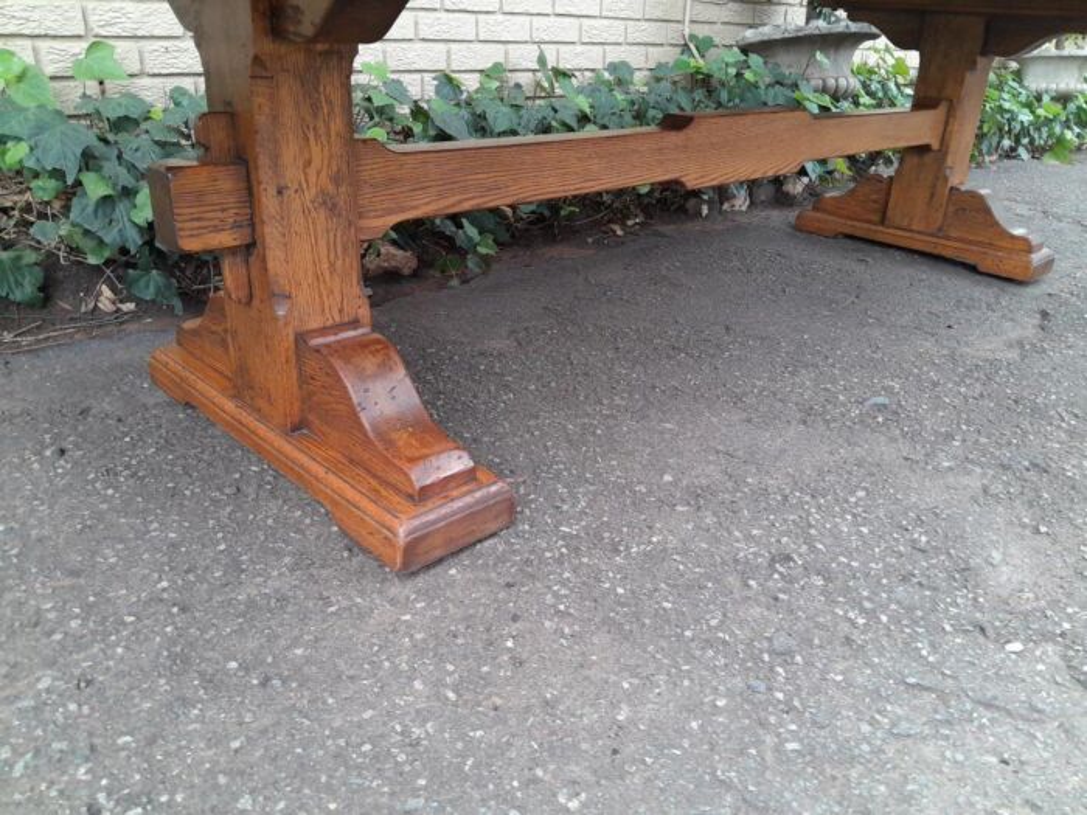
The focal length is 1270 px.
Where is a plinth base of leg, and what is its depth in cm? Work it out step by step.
Position in the image: (347, 478)
Edge pixels: (151, 373), (474, 541)
Size in the image = √((474 − 151)² + (541 − 373)²) = 364 px
Actual size ≈ 54.2 cm
Depth = focal length × actual size / size in the image = 1270 × 54.2 / 364 = 189.1 cm
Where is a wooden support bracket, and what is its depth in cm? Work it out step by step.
Position in the image: (943, 241)
Edge pixels: (800, 213), (1052, 256)
Size in the image = √((1052 − 800)² + (256 − 213)²) = 256 px
Actual size ≈ 62.9 cm
Depth = focal length × actual size / size in the image = 1270 × 62.9 / 256 = 312.0 cm
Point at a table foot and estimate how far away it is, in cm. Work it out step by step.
Position in the image: (359, 455)
Edge pixels: (179, 340), (499, 530)
Size in the image = √((499 − 179)² + (530 − 340)²) = 372 px
Actual size ≈ 55.4 cm
Depth = focal length × actual size / size in the image = 1270 × 55.4 / 372 = 189.1 cm
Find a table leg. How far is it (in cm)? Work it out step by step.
Position in the image: (937, 173)
Edge pixels: (930, 253), (949, 14)
Size in the image = √((949 − 930)² + (253 − 14)²) = 240 px
Actual size ≈ 59.0 cm
Depth = focal length × actual size / size in the image = 1270 × 59.0 / 240 = 312.2 cm
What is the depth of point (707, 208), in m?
3.654
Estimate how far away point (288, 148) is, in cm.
185.2
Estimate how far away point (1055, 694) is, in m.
1.700
